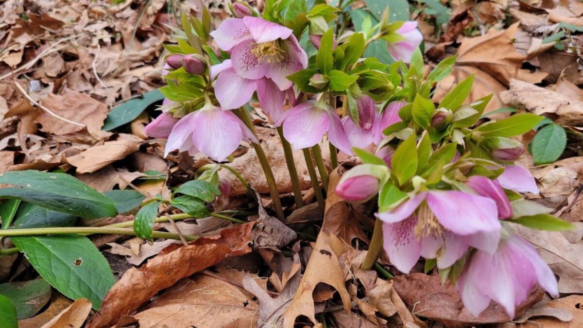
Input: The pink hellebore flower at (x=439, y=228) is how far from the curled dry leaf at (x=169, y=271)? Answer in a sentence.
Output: The distance from the curled dry leaf at (x=169, y=271) to the pink hellebore flower at (x=439, y=228) is 186 mm.
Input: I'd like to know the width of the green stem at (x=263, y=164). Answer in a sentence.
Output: The green stem at (x=263, y=164) measures 5 mm across.
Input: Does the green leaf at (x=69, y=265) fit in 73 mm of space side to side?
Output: Yes.
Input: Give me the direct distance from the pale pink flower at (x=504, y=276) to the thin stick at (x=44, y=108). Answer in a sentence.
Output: The thin stick at (x=44, y=108) lies at a distance from the pale pink flower at (x=504, y=276) of about 525 mm.
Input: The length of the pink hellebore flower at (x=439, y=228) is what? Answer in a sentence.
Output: The real-world length of the pink hellebore flower at (x=439, y=228) comes to approximately 53 mm.
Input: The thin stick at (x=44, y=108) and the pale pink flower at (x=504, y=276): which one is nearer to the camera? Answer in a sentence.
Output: Between the pale pink flower at (x=504, y=276) and the thin stick at (x=44, y=108), the nearer to the camera turns out to be the pale pink flower.
